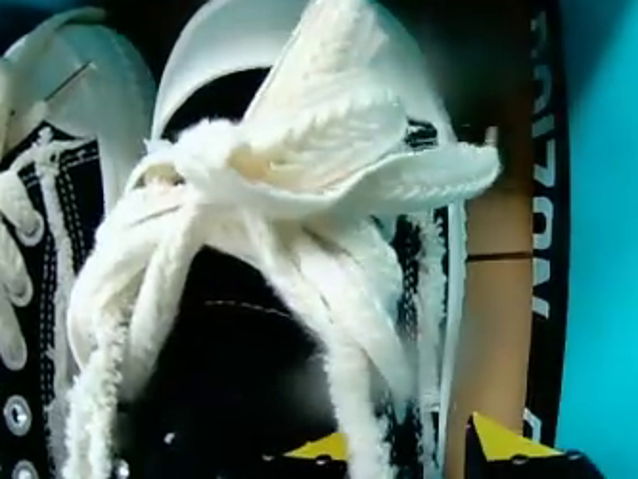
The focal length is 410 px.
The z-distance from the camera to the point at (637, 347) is 0.08 m.
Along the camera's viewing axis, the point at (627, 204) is 0.08 m out.
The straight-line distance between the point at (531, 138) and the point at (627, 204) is 0.06 m.
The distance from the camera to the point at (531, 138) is 0.13 m.
